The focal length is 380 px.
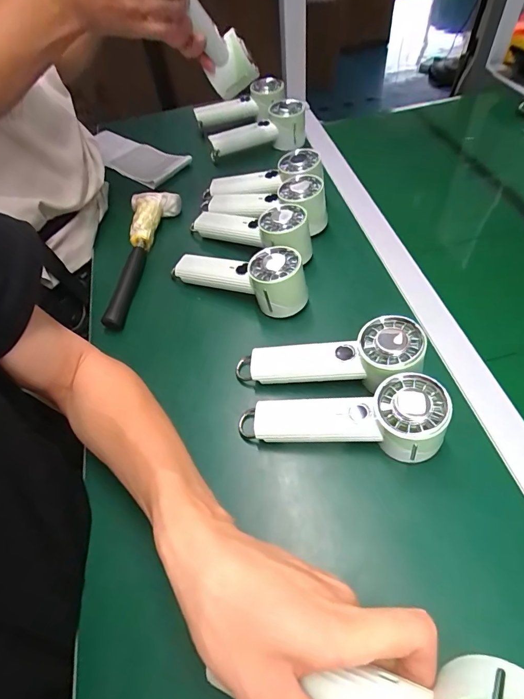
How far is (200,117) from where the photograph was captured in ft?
2.29

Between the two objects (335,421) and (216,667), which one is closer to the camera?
(216,667)

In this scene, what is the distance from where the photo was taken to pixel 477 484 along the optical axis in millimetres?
350

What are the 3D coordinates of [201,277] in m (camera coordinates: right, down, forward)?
(-0.078, -0.094, 0.500)

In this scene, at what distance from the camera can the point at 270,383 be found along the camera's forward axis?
1.383 feet

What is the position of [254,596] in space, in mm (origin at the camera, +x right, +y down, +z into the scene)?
(-4, 119, 185)

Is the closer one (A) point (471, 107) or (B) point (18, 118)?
(B) point (18, 118)

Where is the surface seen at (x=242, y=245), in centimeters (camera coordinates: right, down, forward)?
(-2.7, -14.7, 54.5)

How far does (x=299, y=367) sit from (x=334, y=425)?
0.244ft

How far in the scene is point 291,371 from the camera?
0.41m

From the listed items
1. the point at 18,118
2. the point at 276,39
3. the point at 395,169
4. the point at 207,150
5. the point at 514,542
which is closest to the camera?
the point at 514,542

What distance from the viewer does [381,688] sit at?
17.3 cm

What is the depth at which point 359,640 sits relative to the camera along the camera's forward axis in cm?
17.3

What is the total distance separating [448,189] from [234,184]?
0.74 metres

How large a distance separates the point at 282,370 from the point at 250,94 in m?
0.58

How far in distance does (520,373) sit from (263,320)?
292mm

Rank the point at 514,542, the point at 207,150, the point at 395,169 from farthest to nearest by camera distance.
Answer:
the point at 395,169 > the point at 207,150 > the point at 514,542

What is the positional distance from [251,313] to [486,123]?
2.413 feet

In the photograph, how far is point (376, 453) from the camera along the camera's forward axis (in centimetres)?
36.9

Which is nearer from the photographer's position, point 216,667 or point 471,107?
point 216,667

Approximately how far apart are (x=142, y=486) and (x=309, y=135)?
0.72m

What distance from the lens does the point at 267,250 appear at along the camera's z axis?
45.7cm

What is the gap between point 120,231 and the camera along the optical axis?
2.275 feet
